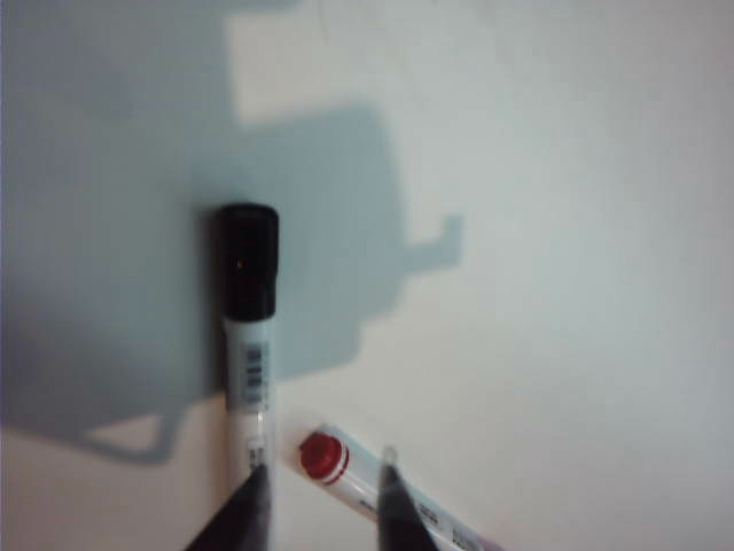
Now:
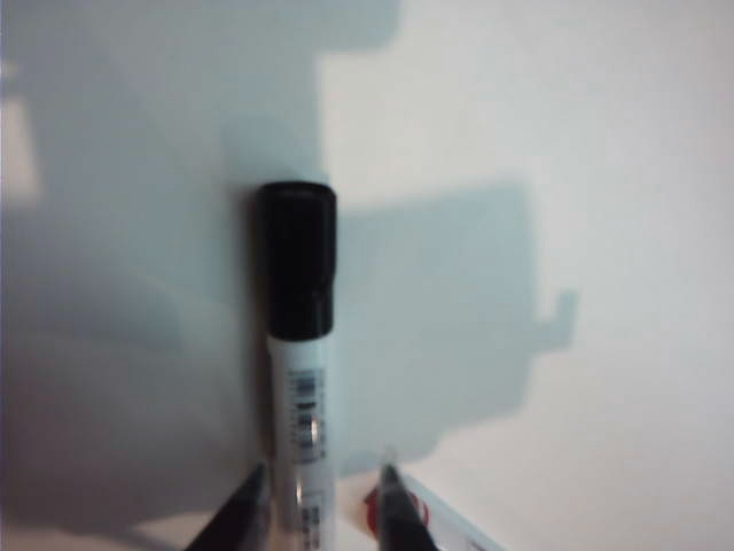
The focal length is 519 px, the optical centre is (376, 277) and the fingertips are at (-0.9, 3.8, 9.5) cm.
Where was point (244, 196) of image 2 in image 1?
[206, 214]
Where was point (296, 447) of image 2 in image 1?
[245, 402]
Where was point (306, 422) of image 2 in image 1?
[254, 383]
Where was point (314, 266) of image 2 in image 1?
[261, 268]
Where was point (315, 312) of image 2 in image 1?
[262, 301]
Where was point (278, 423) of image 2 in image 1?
[231, 383]
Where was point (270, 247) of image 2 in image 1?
[227, 253]
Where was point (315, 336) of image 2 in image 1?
[262, 318]
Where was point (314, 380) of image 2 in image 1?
[260, 350]
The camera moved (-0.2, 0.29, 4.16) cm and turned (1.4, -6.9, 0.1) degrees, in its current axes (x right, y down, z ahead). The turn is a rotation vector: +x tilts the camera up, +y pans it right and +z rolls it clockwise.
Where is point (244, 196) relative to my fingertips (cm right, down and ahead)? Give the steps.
Match in image 1: (206, 214)
Lens distortion: small
Corrected for the turn = (206, 214) rotated by (-1.4, 6.9, -0.1) degrees = (273, 229)
Parallax in y = 229 - 196 = 33 px
Pixels from centre = 229 - 277 = -48 px
Depth = (focal length * move down - pixels from centre * move ahead) / parallax = (519 * 0.29 - (-48) * 4.16) / 33 = (150.51 - (-199.68)) / 33 = 350.19 / 33 = 10.6 cm
Right of the camera = (x - centre x) * depth / focal length = (244 - 376) * 10.6 / 519 = -2.7 cm
Down from the camera = (y - centre y) * depth / focal length = (196 - 277) * 10.6 / 519 = -1.7 cm
Offset = (right, down, depth) - fingertips = (-2.7, -1.7, 10.6) - (-0.9, 3.8, 9.5) = (-1.8, -5.5, 1.1) cm
Between the fingers? no
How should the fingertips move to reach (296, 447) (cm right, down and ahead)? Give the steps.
Match in image 1: (245, 402)
Lens distortion: small
Corrected for the turn = (245, 402) rotated by (-1.4, 6.9, -0.1) degrees = (309, 413)
Parallax in y = 413 - 447 = -34 px
Pixels from centre = 413 - 277 = 136 px
Depth = (focal length * move down - pixels from centre * move ahead) / parallax = (519 * 0.29 - 136 * 4.16) / (-34) = (150.51 - 565.76) / (-34) = -415.25 / (-34) = 12.2 cm
Right of the camera = (x - centre x) * depth / focal length = (296 - 376) * 12.2 / 519 = -1.9 cm
Down from the camera = (y - centre y) * depth / focal length = (447 - 277) * 12.2 / 519 = 4.0 cm
Offset = (right, down, depth) - fingertips = (-1.9, 4.0, 12.2) - (-0.9, 3.8, 9.5) = (-1.0, 0.2, 2.7) cm
Between the fingers? no
